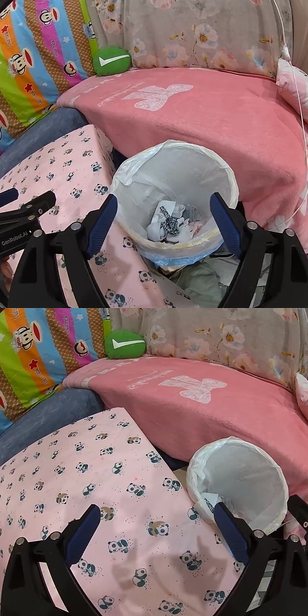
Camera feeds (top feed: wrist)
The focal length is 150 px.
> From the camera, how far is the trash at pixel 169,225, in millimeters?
About 377 millimeters.
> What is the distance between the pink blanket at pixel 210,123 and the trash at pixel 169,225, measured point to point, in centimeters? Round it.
About 30 centimeters.
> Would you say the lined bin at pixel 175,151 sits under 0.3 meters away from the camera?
No.
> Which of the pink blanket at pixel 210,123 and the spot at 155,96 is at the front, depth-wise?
The pink blanket at pixel 210,123.
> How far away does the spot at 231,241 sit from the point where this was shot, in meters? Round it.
About 0.07 meters.
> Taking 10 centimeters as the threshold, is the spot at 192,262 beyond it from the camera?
Yes.
